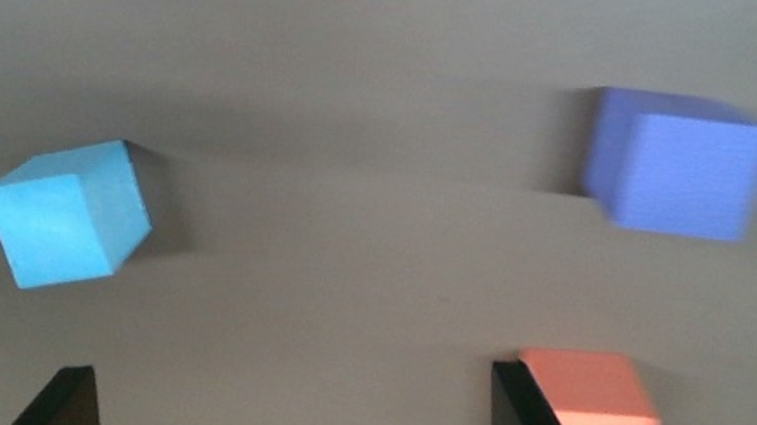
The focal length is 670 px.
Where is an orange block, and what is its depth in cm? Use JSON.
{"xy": [598, 398], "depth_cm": 38.7}
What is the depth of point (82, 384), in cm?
13.9
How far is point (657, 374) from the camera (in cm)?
42.3
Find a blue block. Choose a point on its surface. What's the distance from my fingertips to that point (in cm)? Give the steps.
Where the fingertips would meet: at (295, 375), depth ≈ 16.4 cm
Blue block: at (68, 215), depth ≈ 35.2 cm
Ahead = object depth − fingertip depth = 35.2 − 16.4 = 18.8 cm
Right of the fingertips ≈ -13.2 cm
Down from the fingertips ≈ -1.6 cm
Distance = √(ahead² + right² + down²) = √(18.8² + (-13.2)² + (-1.6)²) = 23.0 cm
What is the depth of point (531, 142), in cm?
38.4
